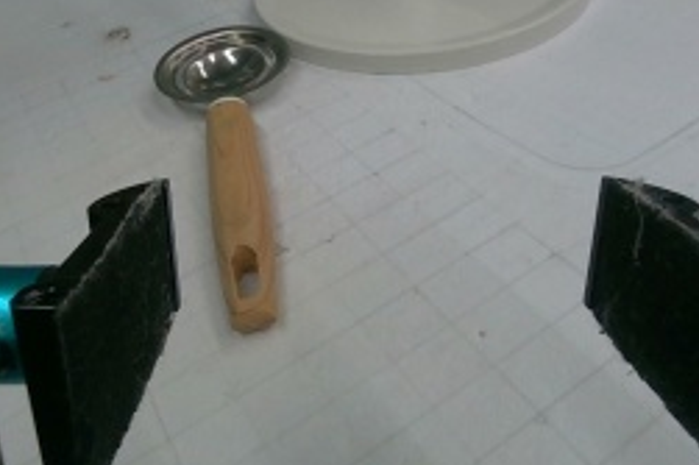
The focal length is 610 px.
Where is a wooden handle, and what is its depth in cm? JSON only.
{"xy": [240, 210], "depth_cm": 23.2}
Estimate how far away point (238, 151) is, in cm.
25.5
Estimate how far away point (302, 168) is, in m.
0.269
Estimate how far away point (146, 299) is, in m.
0.091
